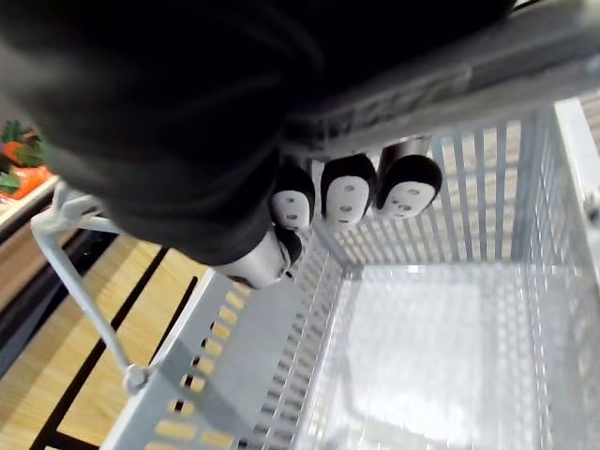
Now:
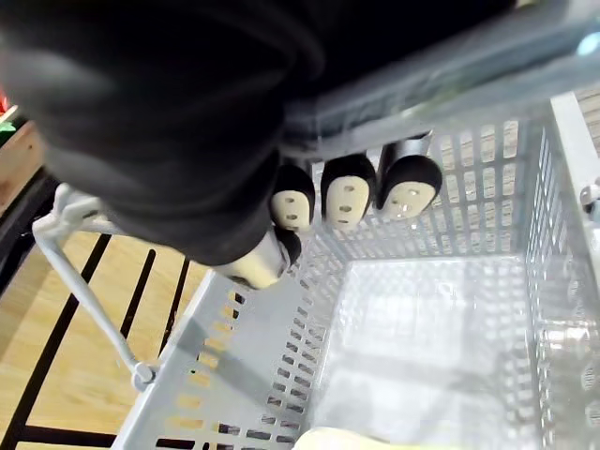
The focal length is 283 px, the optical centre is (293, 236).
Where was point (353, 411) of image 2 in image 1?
out of view
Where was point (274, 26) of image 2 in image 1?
on the gripper
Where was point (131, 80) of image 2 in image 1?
on the gripper
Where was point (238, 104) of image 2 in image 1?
on the gripper
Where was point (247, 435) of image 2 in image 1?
out of view
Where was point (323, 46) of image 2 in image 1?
on the gripper
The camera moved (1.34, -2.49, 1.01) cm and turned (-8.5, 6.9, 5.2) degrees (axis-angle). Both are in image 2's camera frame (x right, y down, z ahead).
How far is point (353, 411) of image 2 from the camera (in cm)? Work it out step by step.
In image 1: out of view, so can't triangulate
Depth ≈ 30.8 cm
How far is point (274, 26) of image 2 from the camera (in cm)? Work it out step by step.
In image 1: it moves with the camera, so can't triangulate
Depth ≈ 4.8 cm
